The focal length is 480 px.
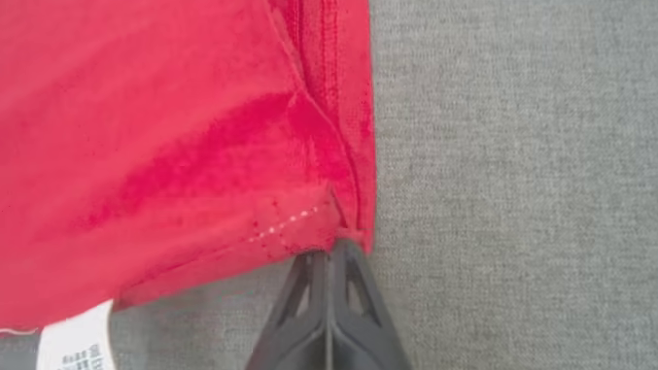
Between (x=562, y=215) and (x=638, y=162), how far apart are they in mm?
29

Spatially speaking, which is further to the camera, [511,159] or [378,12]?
[378,12]

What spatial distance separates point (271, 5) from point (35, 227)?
117 mm

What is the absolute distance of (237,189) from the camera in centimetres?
15.9

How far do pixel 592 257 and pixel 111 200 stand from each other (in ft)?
0.51

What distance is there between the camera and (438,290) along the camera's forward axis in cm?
14.1

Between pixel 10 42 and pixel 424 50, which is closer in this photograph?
pixel 424 50

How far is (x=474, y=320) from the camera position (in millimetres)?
136

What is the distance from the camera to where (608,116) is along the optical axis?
151mm

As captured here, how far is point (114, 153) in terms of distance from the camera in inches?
6.79

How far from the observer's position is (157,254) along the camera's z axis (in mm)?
150

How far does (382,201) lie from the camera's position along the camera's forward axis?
0.501ft

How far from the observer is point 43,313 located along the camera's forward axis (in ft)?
0.50

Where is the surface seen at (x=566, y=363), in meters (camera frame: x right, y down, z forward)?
(0.068, 0.051, 0.128)

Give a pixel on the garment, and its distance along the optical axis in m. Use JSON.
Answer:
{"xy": [16, 98], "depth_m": 0.189}

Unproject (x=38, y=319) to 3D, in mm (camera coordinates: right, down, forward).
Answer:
(-93, 43, 151)

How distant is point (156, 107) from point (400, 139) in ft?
0.29
